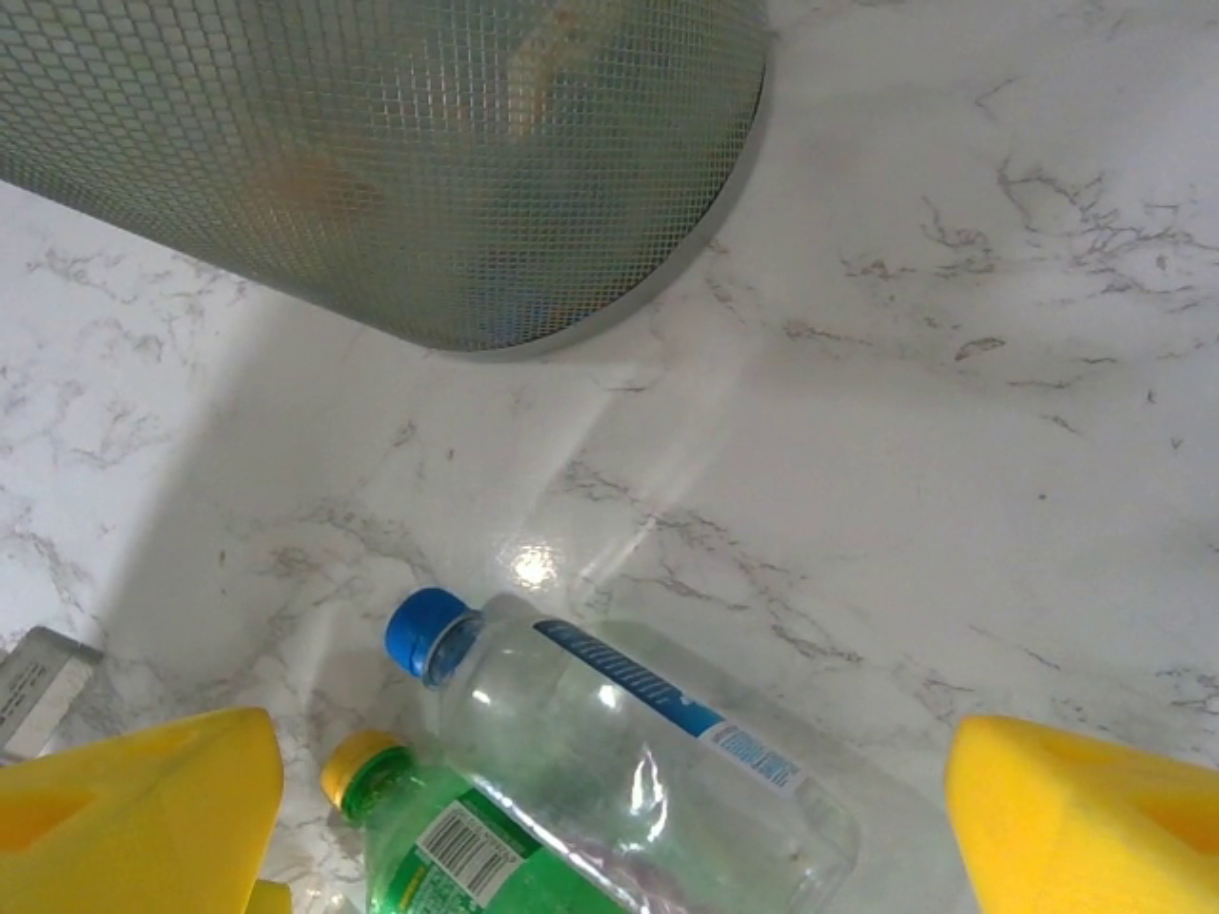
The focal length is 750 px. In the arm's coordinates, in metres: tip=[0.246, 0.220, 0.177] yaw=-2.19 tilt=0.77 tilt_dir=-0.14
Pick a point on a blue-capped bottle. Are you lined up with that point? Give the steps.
Blue-capped bottle: pixel (629, 734)
Going straight down, the gripper lands at: (824, 685)
Gap right in the picture ~ -0.050 m
Gap up in the picture ~ -0.013 m
Picture right, in the arm's axes = (cos(yaw), sin(yaw)) = (cos(-2.19), sin(-2.19)) = (-0.580, -0.814)
Picture up, in the arm's axes = (-sin(yaw), cos(yaw)) = (0.814, -0.580)
Move = gap right * picture right + gap up * picture up = -0.050 * (-0.580, -0.814) + (-0.013) * (0.814, -0.580) = (0.018, 0.048) m
Target = tip + move = (0.246, 0.220) + (0.018, 0.048) = (0.264, 0.268) m
Length of the move = sqrt(0.018**2 + 0.048**2) = 0.051 m
Lined up (within 0.02 m)? 0.051 >= 0.02, so no
